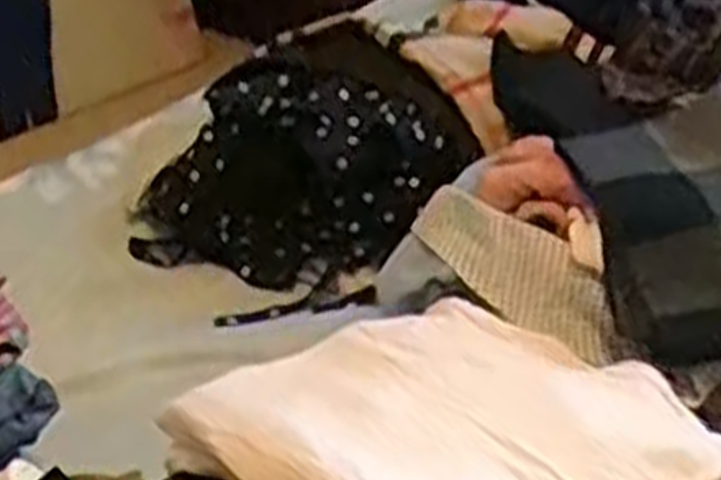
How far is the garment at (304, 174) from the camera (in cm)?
111.8
